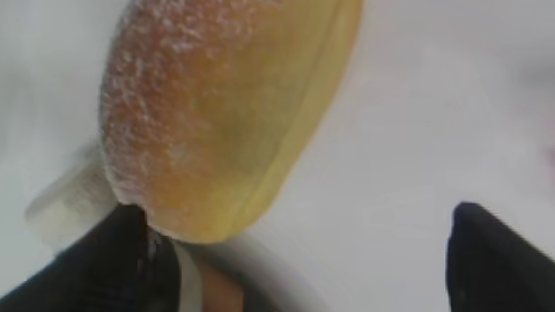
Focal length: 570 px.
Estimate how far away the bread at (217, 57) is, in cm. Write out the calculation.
Physical size ≈ 5.8 cm
Endpoints: (126, 10), (322, 112)
Apparent size = √((322 − 126)² + (112 − 10)²) = 221 px
Depth = focal length × physical size ÷ apparent size = 570 × 5.8 ÷ 221 = 15.0 cm
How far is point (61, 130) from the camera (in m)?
0.23
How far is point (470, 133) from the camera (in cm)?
19.9
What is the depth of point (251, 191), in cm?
16.2
